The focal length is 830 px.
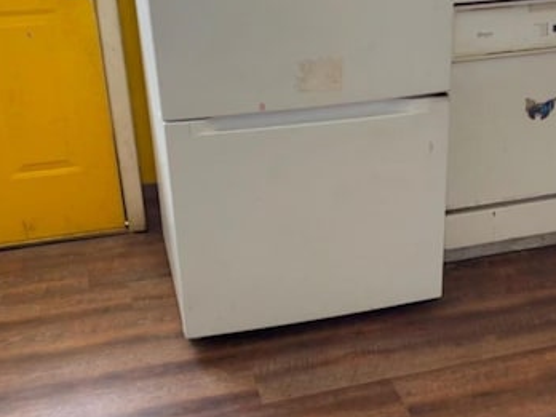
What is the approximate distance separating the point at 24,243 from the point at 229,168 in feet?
3.68

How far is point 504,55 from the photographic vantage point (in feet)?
7.47

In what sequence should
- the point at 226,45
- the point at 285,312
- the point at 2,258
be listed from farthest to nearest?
the point at 2,258
the point at 285,312
the point at 226,45

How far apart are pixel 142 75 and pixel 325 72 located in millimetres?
995

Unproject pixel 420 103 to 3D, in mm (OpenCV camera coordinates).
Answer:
(361, -267, 2082)

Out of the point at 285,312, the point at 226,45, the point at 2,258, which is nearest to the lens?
the point at 226,45

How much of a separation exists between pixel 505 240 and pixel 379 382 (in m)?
0.76

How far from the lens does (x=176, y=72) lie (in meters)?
1.93

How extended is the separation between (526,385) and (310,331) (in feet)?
1.99

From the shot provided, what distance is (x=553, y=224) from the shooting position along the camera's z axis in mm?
2566

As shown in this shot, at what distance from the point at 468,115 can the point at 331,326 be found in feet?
2.34

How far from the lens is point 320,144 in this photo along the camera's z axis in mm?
2062

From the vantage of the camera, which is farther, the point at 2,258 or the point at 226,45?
the point at 2,258

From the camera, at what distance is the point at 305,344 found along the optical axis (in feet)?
7.46

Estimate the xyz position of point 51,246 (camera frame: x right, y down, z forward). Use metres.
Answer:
(-0.75, 0.13, 2.88)

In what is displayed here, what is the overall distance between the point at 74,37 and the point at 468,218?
52.1 inches

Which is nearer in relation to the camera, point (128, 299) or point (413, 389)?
point (413, 389)

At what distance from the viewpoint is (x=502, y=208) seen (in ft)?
8.22

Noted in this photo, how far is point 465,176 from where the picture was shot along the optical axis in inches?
95.7

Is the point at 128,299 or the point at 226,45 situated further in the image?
the point at 128,299

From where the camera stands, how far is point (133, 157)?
282 centimetres

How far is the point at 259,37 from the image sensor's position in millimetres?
1923

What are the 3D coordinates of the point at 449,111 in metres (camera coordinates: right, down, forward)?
(0.47, -0.27, 2.24)
